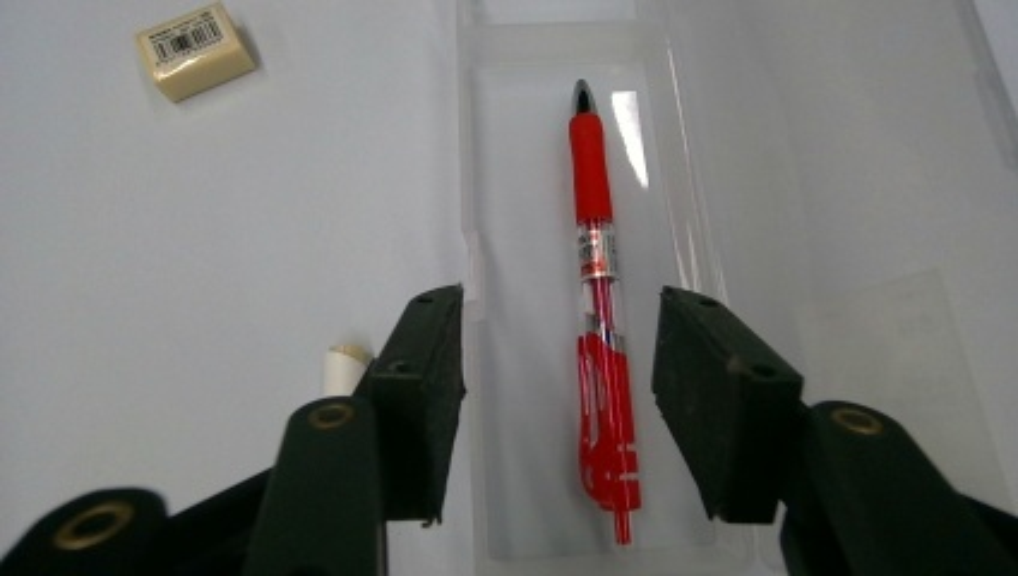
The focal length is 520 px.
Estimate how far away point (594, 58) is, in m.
0.195
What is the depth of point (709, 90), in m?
0.192
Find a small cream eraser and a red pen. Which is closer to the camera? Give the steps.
Small cream eraser: at (193, 51), depth ≈ 18.0 cm
Red pen: at (606, 402), depth ≈ 15.2 cm
Comparison: 15.2 < 18.0
Answer: red pen
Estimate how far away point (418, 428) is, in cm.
7.4
